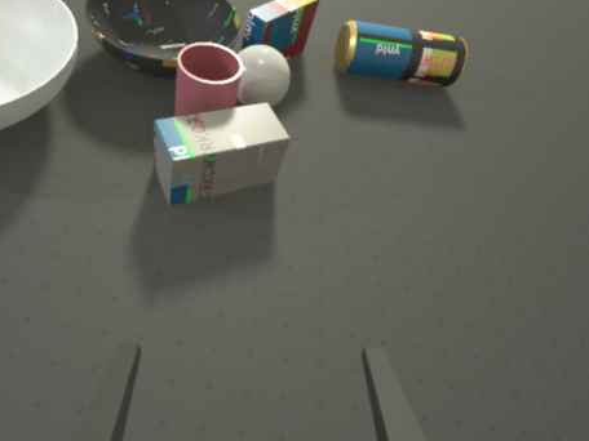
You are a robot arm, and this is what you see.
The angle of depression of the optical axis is 51°.
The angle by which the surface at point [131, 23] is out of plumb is 45°.
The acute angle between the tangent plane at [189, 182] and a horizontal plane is 90°.
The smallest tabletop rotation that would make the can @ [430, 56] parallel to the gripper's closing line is 4°.
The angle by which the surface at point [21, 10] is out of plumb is 36°.
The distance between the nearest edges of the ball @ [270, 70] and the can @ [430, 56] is 8.0 centimeters.
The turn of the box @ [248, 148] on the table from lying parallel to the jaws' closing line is 25°.
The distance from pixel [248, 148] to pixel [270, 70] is 9.9 centimeters.
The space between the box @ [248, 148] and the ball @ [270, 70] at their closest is 3.4 centimeters.
